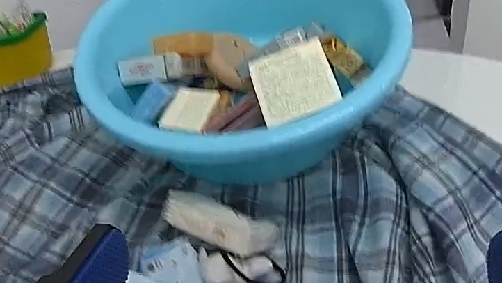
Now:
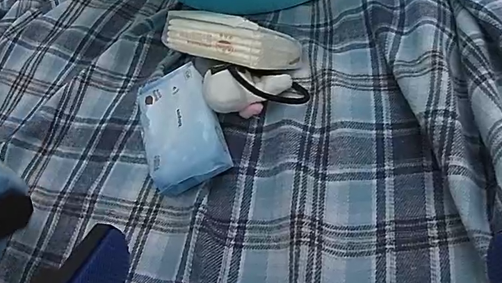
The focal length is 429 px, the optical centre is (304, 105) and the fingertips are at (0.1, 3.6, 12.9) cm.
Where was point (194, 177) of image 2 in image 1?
out of view
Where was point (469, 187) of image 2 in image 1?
out of view
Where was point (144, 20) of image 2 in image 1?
[139, 179]
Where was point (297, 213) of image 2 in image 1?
out of view
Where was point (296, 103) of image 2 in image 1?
out of view
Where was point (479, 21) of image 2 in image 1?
[428, 220]
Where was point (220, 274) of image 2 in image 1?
out of view
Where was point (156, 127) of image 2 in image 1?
out of view
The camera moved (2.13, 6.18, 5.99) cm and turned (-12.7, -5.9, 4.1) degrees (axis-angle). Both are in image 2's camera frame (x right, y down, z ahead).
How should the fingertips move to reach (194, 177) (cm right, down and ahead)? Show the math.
In image 1: out of view, so can't triangulate
Estimated depth ≈ 21.2 cm
Right of the camera ≈ -5.6 cm
Down from the camera ≈ 3.6 cm
Offset = (right, down, depth) - fingertips = (-5.6, 3.6, 21.2) - (0.1, 3.6, 12.9) = (-5.7, 0.0, 8.3) cm
Between the fingers? no
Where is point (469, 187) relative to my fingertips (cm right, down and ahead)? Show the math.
In image 1: out of view, so can't triangulate
Estimated depth ≈ 18.3 cm
Right of the camera ≈ 7.6 cm
Down from the camera ≈ 3.7 cm
Offset = (right, down, depth) - fingertips = (7.6, 3.7, 18.3) - (0.1, 3.6, 12.9) = (7.5, 0.1, 5.4) cm
Between the fingers? no
